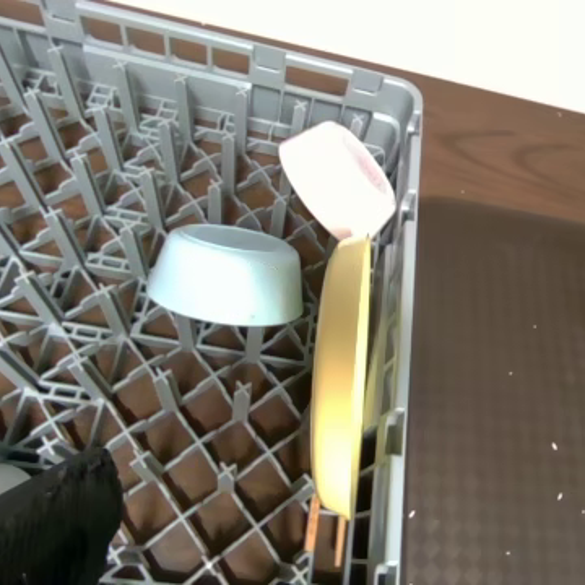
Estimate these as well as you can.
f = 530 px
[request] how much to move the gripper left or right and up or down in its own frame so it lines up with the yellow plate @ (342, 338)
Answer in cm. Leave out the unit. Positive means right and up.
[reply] -0.6, -7.1
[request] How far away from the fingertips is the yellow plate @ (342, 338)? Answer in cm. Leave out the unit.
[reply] 18.2
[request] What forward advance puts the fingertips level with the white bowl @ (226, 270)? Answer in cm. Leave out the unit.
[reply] 25.5
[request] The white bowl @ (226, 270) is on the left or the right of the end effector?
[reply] left
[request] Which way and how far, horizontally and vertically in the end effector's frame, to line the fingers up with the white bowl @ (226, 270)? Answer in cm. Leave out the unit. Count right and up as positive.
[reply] -8.6, -7.0
